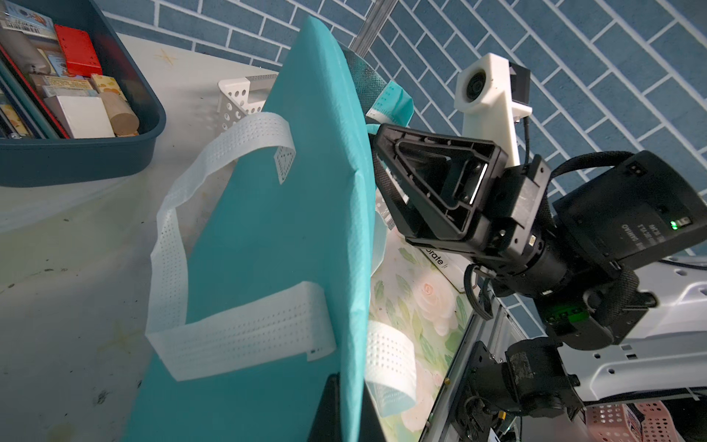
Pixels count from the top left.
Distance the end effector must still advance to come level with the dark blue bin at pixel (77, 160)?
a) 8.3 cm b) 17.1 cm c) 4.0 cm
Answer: b
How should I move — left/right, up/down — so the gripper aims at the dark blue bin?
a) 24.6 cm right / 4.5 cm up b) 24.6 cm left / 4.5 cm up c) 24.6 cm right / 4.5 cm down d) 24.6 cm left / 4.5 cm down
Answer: b
